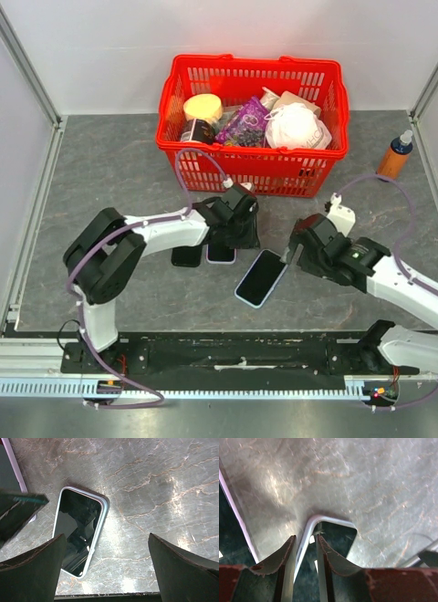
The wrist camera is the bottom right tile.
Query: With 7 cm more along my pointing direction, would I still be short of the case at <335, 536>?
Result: no
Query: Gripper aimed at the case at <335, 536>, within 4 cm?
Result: no
